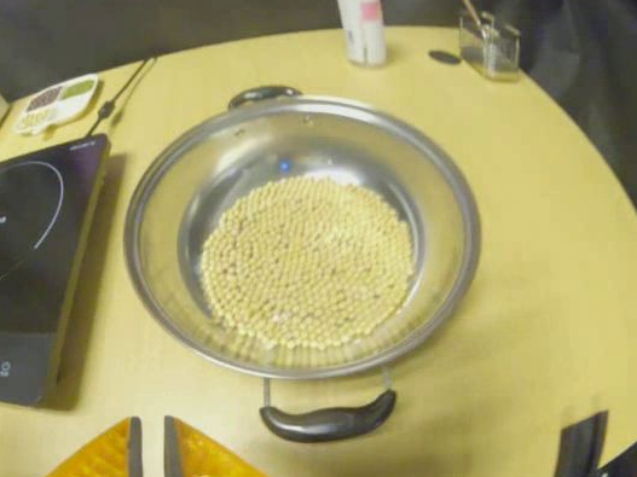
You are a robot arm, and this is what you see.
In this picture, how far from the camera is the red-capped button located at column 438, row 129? I don't see any red-capped button in this image.
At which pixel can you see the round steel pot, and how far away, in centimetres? column 301, row 233, 34.7 centimetres
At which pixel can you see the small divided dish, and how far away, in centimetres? column 54, row 103, 54.0 centimetres
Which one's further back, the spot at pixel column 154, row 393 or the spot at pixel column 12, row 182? the spot at pixel column 12, row 182
